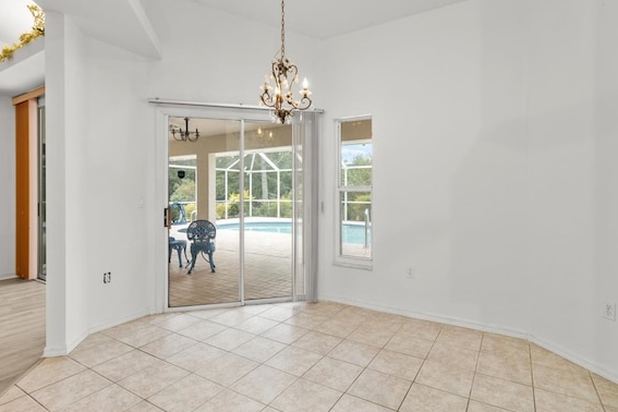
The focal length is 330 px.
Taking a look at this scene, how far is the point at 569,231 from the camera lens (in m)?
2.79

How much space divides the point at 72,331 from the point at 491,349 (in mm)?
3765

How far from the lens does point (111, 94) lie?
3.48 meters

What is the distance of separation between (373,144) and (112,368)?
338 cm

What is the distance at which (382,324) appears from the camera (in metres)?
3.57

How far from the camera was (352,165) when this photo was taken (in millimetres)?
4273

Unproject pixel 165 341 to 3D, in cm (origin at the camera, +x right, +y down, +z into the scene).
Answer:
(-134, 127, 312)

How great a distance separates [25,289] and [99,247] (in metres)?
2.37

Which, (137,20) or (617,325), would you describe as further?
(137,20)

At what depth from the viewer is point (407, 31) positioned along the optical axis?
3.73 m

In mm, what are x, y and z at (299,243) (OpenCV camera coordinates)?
(-124, 486, 4265)

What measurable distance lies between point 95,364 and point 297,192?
8.68 ft

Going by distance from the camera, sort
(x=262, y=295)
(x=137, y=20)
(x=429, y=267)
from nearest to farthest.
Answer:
(x=137, y=20) < (x=429, y=267) < (x=262, y=295)

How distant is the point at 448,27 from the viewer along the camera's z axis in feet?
11.4

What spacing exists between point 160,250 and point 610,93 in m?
4.47

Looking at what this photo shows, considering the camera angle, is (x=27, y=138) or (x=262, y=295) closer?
(x=262, y=295)

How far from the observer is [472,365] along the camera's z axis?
2663 millimetres

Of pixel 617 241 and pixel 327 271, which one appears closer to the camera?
pixel 617 241

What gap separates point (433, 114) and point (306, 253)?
2243 millimetres

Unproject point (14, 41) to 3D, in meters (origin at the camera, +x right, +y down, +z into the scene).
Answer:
(-4.33, -2.42, 4.88)

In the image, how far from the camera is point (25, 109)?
515cm

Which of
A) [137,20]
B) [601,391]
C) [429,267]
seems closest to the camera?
[601,391]

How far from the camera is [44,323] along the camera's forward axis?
11.9ft
